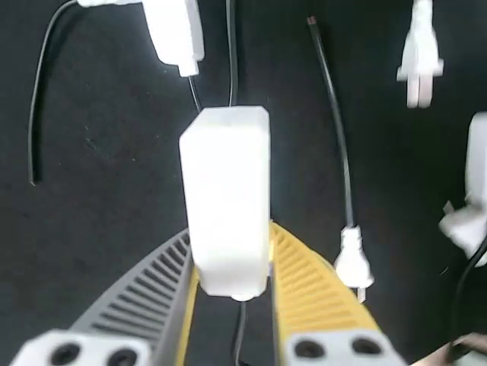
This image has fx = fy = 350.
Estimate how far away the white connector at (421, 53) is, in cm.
18.5
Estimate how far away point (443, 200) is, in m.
0.211
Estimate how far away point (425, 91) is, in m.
0.174
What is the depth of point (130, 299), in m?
0.088
